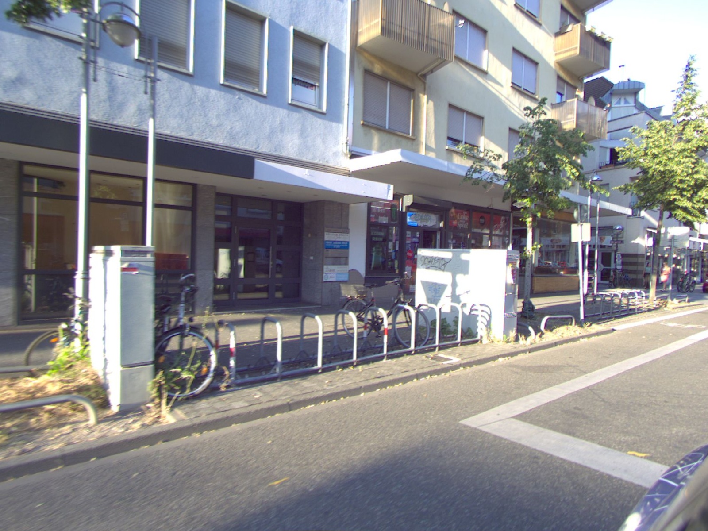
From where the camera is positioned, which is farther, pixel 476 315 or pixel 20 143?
pixel 476 315

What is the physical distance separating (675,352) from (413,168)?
7045mm

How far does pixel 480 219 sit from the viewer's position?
16.4 metres

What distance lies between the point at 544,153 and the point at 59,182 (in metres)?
12.2

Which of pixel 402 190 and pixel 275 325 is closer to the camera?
pixel 275 325

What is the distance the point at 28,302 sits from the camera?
284 inches

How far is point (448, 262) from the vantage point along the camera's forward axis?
29.6 feet

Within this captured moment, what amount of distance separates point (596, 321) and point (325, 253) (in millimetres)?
6760

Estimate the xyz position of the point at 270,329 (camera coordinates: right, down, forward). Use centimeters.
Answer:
(-156, 115, 808)

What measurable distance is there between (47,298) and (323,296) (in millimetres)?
6219

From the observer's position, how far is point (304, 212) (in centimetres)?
1213

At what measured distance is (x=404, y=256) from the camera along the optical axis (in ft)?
44.8

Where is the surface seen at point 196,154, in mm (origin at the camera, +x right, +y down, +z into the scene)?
(-2710, -1840, 7361)

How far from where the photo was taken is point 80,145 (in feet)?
19.2

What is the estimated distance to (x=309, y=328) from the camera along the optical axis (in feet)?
27.7

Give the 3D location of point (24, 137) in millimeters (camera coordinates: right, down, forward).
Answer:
(-4536, -1694, 5712)

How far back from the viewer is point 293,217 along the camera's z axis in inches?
482

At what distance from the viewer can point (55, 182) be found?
11.1 m

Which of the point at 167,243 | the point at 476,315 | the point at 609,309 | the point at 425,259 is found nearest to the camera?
the point at 476,315

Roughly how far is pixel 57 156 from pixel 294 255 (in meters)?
6.91

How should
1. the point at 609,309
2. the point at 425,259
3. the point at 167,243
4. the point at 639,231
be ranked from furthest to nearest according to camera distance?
the point at 639,231
the point at 609,309
the point at 167,243
the point at 425,259

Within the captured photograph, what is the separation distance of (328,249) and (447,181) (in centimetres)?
492

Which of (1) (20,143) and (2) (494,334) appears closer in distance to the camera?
(1) (20,143)
